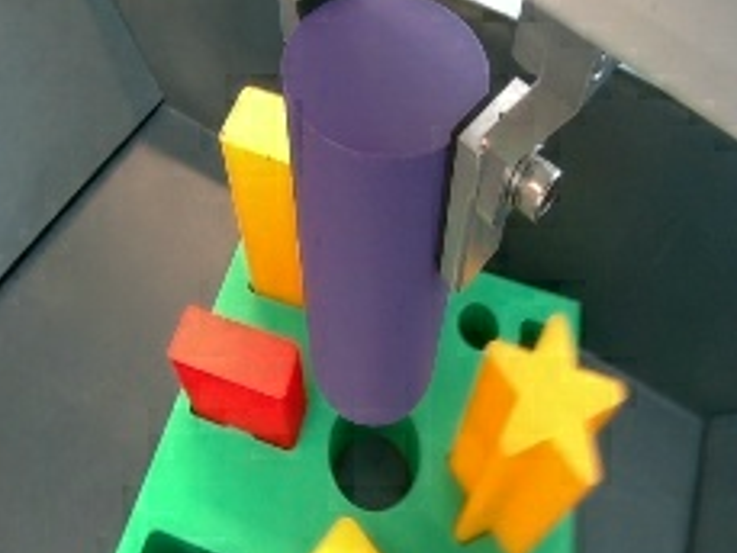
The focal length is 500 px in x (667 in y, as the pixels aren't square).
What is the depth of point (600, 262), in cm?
33.6
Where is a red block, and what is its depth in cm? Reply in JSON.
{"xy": [239, 374], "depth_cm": 24.6}
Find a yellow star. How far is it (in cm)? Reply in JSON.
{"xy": [522, 451], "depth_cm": 18.5}
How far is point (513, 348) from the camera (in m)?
0.201
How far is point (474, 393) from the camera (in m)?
0.224
